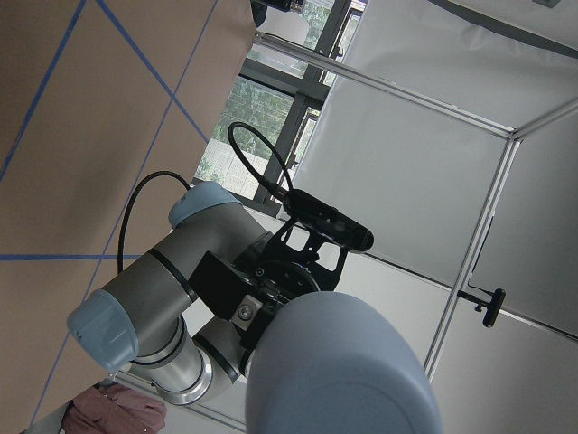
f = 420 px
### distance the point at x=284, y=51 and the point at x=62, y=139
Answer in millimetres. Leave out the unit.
920

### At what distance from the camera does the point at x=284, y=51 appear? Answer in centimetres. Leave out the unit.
138.7

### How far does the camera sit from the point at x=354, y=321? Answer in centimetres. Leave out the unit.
19.1

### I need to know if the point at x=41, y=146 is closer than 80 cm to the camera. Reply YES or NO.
YES.

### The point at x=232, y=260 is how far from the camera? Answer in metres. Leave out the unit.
0.466

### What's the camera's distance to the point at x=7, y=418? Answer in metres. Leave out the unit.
0.819

